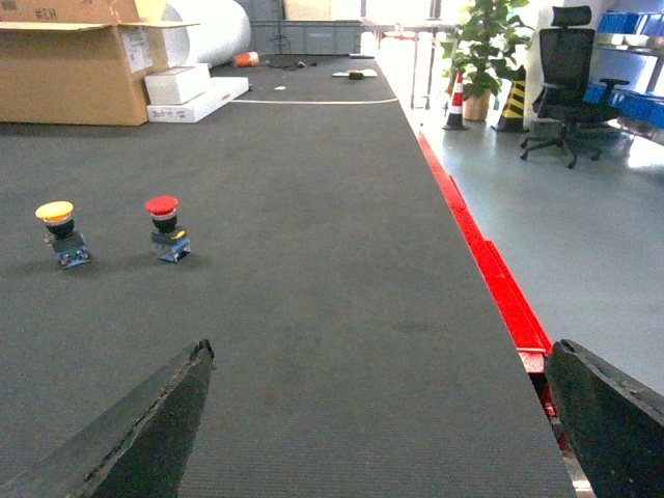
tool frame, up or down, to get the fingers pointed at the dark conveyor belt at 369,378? down
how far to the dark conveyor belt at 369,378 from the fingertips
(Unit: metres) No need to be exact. 0.29 meters
